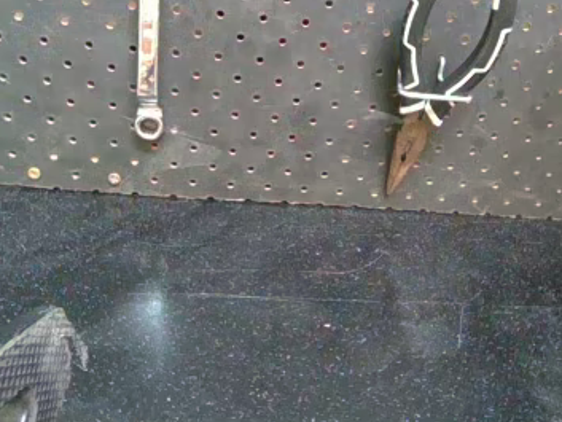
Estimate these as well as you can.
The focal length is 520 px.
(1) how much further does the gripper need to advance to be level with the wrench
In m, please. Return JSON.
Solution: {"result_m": 0.230}
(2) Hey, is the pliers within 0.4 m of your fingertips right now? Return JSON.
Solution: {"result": true}
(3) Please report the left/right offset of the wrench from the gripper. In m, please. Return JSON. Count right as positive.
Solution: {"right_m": -0.118}
